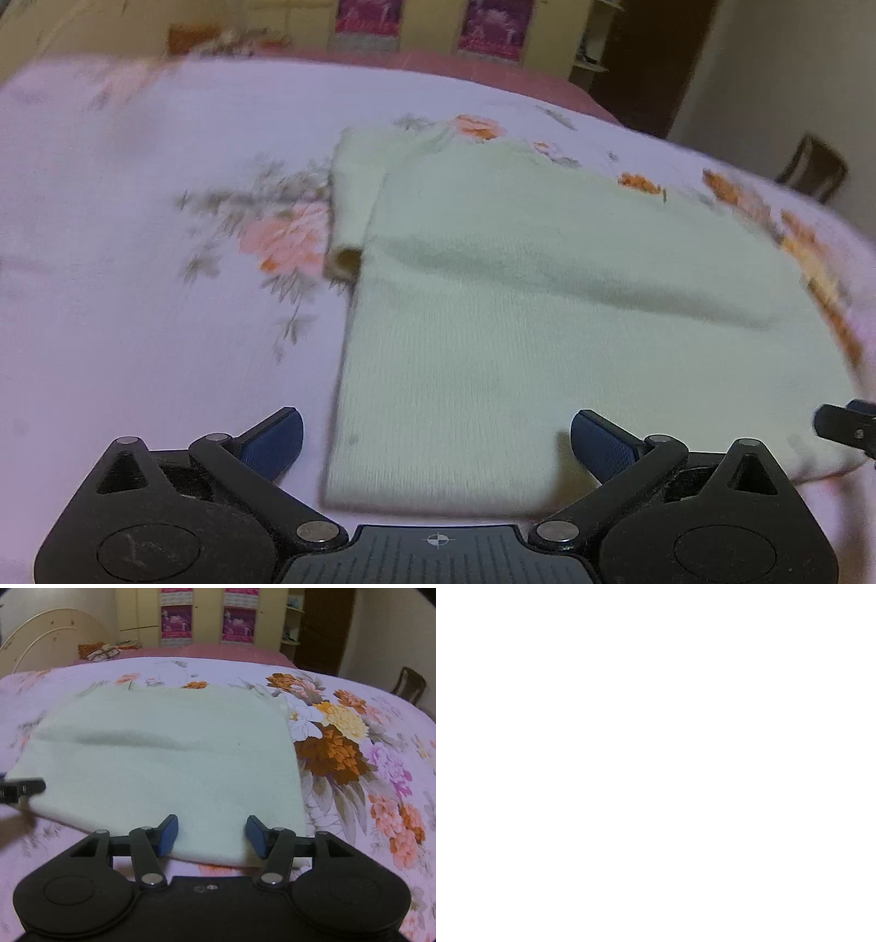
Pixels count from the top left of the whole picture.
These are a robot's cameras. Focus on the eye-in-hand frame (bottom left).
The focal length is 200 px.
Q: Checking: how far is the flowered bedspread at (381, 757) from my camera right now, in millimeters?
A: 238 millimeters.
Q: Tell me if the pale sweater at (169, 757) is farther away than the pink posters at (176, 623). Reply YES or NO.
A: NO.
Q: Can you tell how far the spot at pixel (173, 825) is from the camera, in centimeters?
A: 12.2 centimeters.
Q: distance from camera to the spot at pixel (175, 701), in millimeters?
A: 278 millimeters.
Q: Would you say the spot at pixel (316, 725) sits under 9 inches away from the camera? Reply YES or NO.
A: NO.
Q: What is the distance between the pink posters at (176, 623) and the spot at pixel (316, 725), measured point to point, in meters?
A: 2.455 meters.
